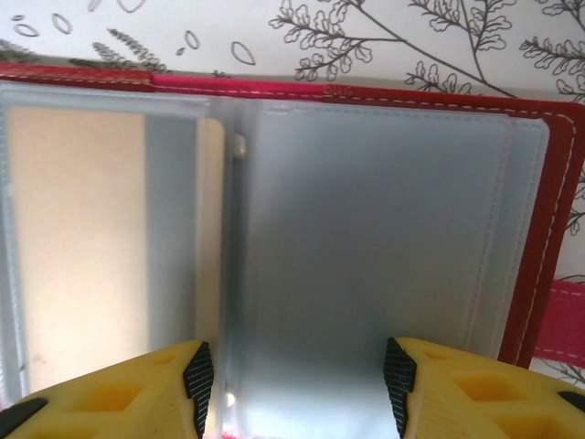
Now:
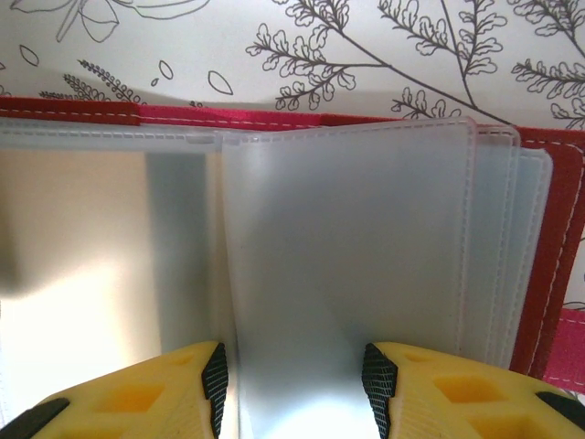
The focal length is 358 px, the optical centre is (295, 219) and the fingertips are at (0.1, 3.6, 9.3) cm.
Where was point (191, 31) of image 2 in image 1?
[218, 4]
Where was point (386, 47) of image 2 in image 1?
[401, 22]
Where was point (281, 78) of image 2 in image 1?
[302, 50]
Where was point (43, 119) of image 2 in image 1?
[59, 84]
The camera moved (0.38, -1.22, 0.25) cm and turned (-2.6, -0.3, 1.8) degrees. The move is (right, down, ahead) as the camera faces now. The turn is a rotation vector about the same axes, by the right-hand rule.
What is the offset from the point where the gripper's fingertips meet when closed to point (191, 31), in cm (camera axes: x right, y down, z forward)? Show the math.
In image 1: (218, 4)
Lens distortion: small
Corrected for the turn = (218, 4) rotated by (2.6, 0.3, -1.8) degrees = (211, -16)
Disparity in y = -16 - 31 = -47 px
Pixels from centre = -16 - 219 = -235 px
Depth = (focal length × move down - pixels from centre × move ahead) / disparity = (358 × (-1.22) - (-235) × 0.25) / (-47) = (-436.76 - (-58.75)) / (-47) = -378.01 / (-47) = 8.0 cm
Right of the camera = (x - centre x) × depth / focal length = (191 - 295) × 8.0 / 358 = -2.3 cm
Down from the camera = (y - centre y) × depth / focal length = (31 - 219) × 8.0 / 358 = -4.2 cm
Offset = (right, down, depth) - fingertips = (-2.3, -4.2, 8.0) - (0.1, 3.6, 9.3) = (-2.4, -7.8, -1.3) cm
Would closing now pinch that exact spot? no
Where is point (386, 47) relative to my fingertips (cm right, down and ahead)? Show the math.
In image 1: (401, 22)
Lens distortion: small
Corrected for the turn = (401, 22) rotated by (2.6, 0.3, -1.8) degrees = (399, -3)
Disparity in y = -3 - 47 = -50 px
Pixels from centre = -3 - 219 = -222 px
Depth = (focal length × move down - pixels from centre × move ahead) / disparity = (358 × (-1.22) - (-222) × 0.25) / (-50) = (-436.76 - (-55.5)) / (-50) = -381.26 / (-50) = 7.6 cm
Right of the camera = (x - centre x) × depth / focal length = (386 - 295) × 7.6 / 358 = 1.9 cm
Down from the camera = (y - centre y) × depth / focal length = (47 - 219) × 7.6 / 358 = -3.7 cm
Offset = (right, down, depth) - fingertips = (1.9, -3.7, 7.6) - (0.1, 3.6, 9.3) = (1.8, -7.3, -1.7) cm
Would closing now pinch that exact spot? no
